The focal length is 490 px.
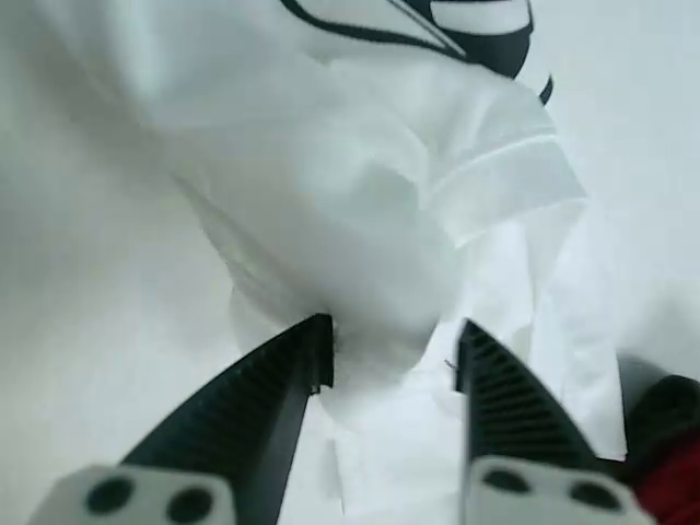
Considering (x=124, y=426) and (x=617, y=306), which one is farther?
(x=617, y=306)

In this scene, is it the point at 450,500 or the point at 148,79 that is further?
the point at 450,500

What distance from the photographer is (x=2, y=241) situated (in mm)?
147

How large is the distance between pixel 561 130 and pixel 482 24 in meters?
0.049

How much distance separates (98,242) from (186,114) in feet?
0.159

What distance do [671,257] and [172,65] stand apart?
0.663 ft

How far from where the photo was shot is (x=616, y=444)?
0.188 meters

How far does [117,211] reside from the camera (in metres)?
0.154

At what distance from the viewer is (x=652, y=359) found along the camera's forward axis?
0.692 feet

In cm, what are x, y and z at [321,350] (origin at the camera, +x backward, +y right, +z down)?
(-13.5, -1.1, 2.4)

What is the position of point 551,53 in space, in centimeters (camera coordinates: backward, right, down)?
(-18.1, 7.0, -7.7)

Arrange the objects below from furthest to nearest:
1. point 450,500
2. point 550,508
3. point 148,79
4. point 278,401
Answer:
point 450,500 > point 148,79 > point 278,401 > point 550,508

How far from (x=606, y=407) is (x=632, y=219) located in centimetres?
7.5

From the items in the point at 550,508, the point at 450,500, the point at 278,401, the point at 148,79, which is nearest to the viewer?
the point at 550,508

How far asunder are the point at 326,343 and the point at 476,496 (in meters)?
0.069

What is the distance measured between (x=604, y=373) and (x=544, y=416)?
111 mm

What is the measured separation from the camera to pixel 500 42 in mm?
174

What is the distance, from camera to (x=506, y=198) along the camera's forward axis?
0.154m

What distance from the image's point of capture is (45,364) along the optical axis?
0.155 metres

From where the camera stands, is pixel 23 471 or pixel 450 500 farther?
pixel 450 500

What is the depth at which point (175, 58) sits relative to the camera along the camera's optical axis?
5.85 inches

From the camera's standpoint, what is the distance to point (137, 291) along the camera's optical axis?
0.159m

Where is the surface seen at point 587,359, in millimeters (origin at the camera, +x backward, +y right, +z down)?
(-191, 87, 37)
